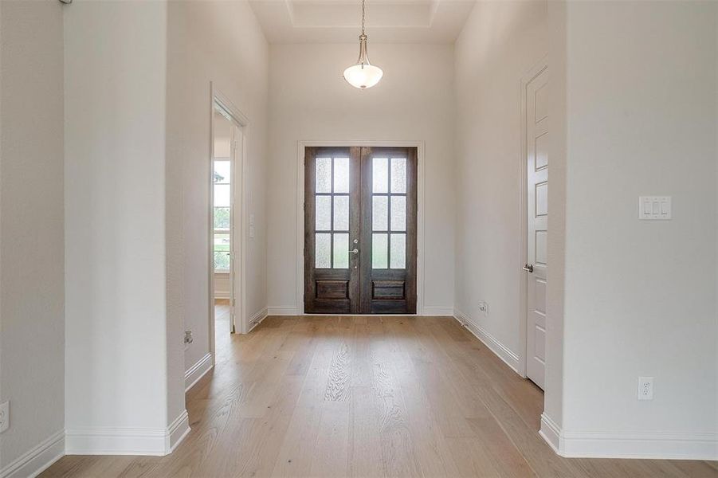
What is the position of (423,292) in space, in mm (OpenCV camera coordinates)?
(836, 696, 5258)

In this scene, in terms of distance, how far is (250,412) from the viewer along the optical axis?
244 cm

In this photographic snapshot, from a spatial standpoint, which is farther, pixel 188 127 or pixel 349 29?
pixel 349 29

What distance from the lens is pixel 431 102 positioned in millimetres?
5238

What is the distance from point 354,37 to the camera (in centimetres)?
505

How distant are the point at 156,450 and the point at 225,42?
324 centimetres

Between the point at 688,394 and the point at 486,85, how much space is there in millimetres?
3059

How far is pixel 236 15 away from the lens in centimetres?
389

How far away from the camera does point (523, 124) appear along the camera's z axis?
3.14m

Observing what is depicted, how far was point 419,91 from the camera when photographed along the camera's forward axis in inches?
206

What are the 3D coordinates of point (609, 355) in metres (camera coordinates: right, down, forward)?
(1.21, 0.57, 1.97)

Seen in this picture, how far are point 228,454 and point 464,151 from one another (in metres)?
3.97

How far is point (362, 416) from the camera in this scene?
7.83 ft

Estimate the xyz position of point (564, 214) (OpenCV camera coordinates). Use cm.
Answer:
(100, -12, 197)

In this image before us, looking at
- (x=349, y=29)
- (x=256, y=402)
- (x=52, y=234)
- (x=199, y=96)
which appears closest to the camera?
(x=52, y=234)

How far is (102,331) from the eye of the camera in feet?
6.47

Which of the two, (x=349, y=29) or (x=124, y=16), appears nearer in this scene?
(x=124, y=16)

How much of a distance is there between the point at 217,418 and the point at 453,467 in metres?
1.35

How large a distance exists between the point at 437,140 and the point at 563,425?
3916 mm

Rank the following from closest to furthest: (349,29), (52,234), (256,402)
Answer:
(52,234) → (256,402) → (349,29)

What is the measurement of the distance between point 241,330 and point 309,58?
3478 millimetres

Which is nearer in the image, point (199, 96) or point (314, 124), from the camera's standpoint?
point (199, 96)

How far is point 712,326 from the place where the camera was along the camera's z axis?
6.39ft
